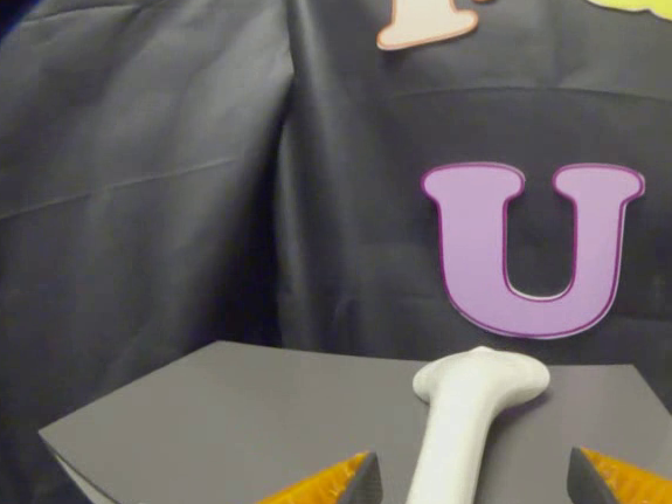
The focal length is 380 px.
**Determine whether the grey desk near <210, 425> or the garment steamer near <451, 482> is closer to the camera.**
Closer: the garment steamer

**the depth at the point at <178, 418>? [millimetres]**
Around 305 mm.

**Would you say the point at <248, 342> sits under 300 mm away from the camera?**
no

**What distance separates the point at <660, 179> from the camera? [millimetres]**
The depth is 366 mm.

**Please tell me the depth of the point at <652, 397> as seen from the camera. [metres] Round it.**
The camera is 0.22 m from the point at <652, 397>.

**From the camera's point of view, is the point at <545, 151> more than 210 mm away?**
yes

